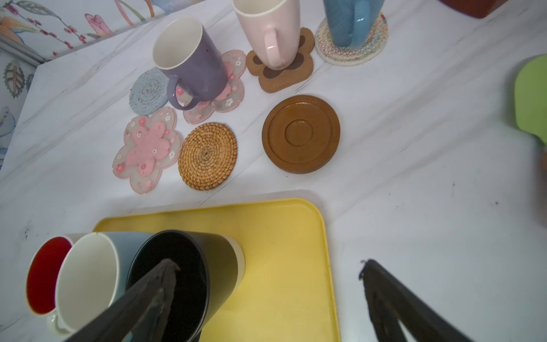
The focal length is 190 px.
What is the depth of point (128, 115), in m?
0.398
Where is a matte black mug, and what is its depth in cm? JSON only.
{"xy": [208, 255], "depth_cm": 16.8}
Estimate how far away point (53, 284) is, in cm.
25.2
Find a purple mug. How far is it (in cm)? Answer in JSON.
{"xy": [206, 74], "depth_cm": 29.1}
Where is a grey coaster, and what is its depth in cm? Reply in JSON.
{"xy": [149, 90], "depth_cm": 39.1}
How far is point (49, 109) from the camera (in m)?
0.488
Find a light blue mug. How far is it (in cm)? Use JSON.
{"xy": [342, 18], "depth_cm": 23.4}
